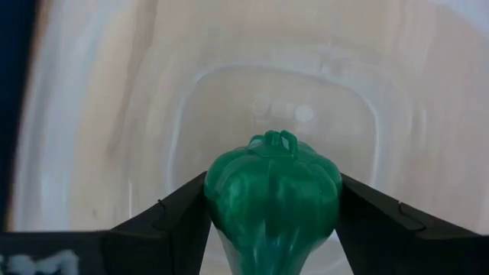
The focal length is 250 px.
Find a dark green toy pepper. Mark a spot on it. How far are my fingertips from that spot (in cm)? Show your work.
Where the fingertips would meet: pixel (269, 180), depth ≈ 10.9 cm
Dark green toy pepper: pixel (272, 189), depth ≈ 7.4 cm
Ahead = object depth − fingertip depth = 7.4 − 10.9 = -3.5 cm
Right of the fingertips ≈ -0.2 cm
Down from the fingertips ≈ -0.3 cm
Straight-line distance = √(ahead² + right² + down²) = √((-3.5)² + (-0.2)² + (-0.3)²) = 3.5 cm
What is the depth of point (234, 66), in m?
0.124
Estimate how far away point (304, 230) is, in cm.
7.4
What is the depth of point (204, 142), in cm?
12.6
